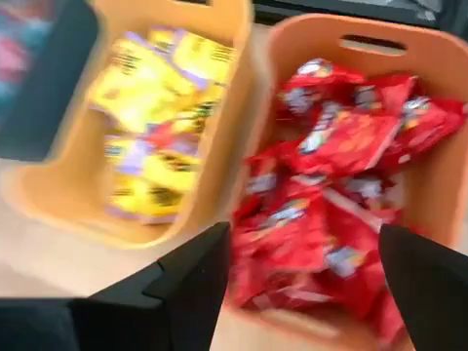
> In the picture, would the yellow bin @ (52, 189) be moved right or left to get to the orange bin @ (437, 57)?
right
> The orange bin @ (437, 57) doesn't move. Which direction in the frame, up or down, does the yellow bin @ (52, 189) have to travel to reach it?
up
